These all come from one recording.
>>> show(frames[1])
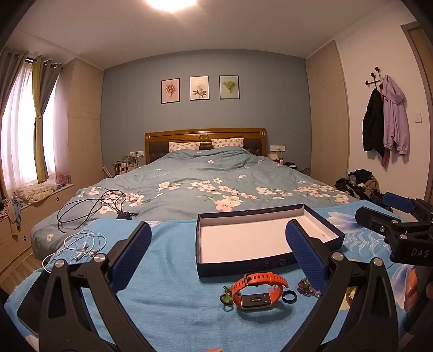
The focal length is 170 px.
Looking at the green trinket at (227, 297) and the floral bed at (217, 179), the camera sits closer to the green trinket.
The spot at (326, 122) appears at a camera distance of seven feet.
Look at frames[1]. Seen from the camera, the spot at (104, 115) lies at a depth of seven feet.
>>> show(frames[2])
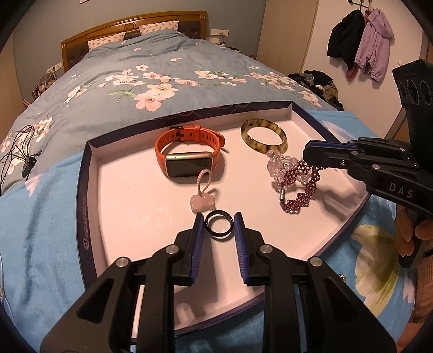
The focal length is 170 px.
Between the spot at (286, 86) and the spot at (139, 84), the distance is two feet.
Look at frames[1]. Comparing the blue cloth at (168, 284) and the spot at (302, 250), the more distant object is the blue cloth at (168, 284).
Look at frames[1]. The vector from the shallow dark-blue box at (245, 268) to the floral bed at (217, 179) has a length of three feet.
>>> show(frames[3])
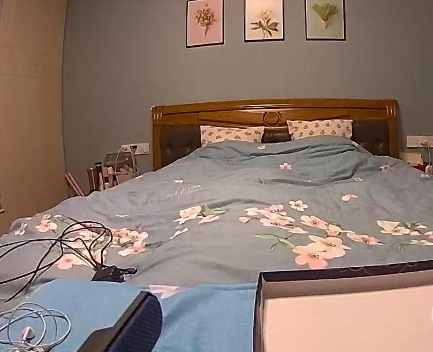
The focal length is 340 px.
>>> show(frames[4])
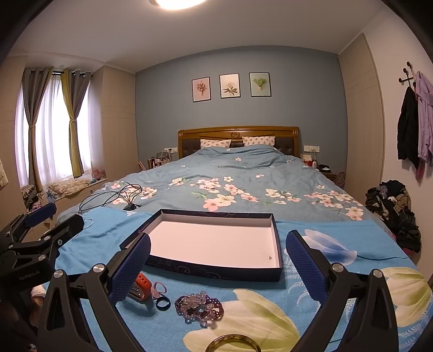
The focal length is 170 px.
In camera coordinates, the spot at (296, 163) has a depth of five feet.
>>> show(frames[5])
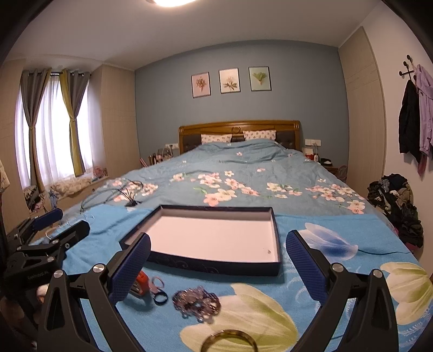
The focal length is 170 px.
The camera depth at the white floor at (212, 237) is one foot.
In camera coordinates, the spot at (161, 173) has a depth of four feet.
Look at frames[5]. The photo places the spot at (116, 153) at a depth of eight feet.
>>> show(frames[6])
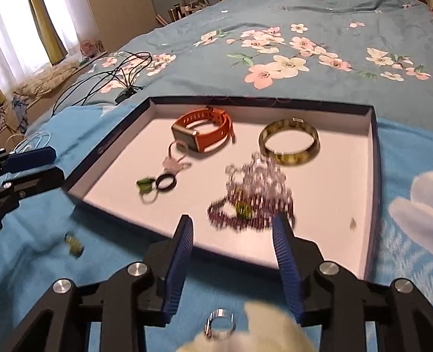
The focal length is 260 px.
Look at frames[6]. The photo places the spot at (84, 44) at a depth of seven feet.
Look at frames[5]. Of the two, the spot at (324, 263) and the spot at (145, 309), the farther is the spot at (145, 309).
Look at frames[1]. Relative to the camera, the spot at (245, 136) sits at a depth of eight feet.
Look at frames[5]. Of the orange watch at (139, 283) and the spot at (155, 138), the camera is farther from the spot at (155, 138).
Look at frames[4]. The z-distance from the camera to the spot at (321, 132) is seven feet.
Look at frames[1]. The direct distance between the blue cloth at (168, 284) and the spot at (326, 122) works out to nine feet.
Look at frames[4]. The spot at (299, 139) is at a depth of seven feet.
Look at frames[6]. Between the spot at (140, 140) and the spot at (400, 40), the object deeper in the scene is the spot at (400, 40).
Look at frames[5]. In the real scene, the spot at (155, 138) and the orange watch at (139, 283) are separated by ten feet, point to point.
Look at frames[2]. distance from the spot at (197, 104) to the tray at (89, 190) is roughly one foot
